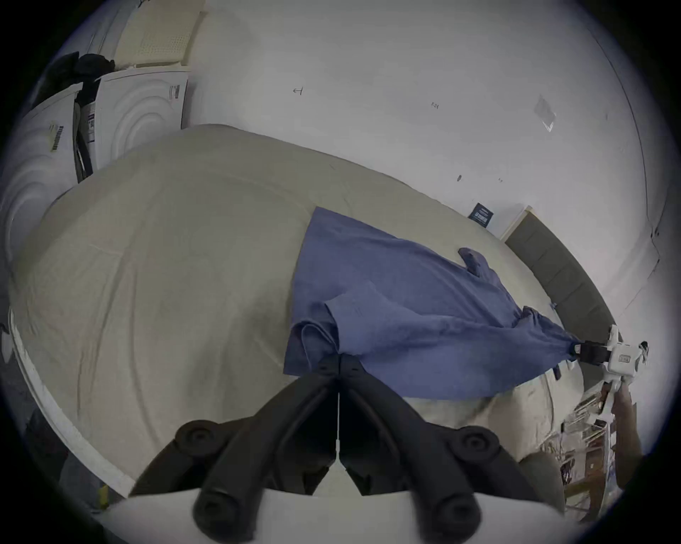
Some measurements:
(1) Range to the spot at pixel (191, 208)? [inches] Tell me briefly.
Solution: Approximately 11.3 inches.
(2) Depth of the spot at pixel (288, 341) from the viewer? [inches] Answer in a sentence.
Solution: It's 8.0 inches away.
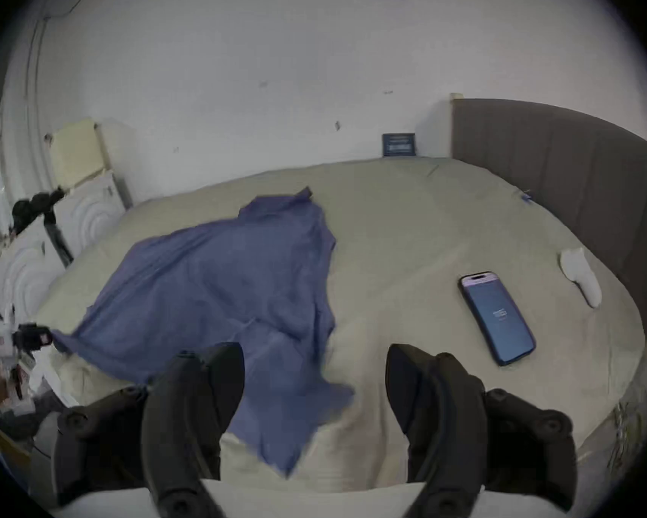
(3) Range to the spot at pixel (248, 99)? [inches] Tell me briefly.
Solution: Approximately 33.9 inches.
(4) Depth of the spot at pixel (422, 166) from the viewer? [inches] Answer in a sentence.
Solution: It's 29.7 inches away.
